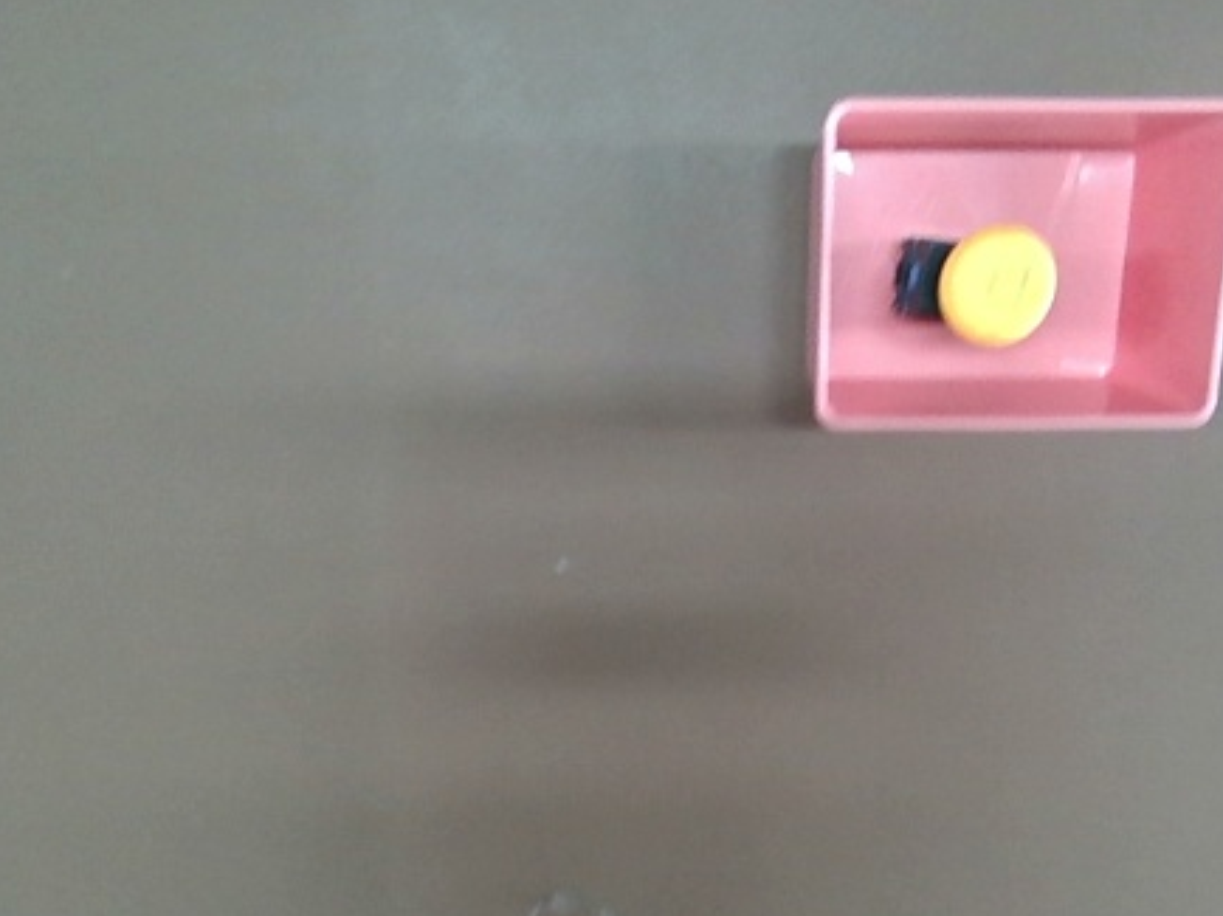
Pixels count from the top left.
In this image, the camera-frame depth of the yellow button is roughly 14 inches.
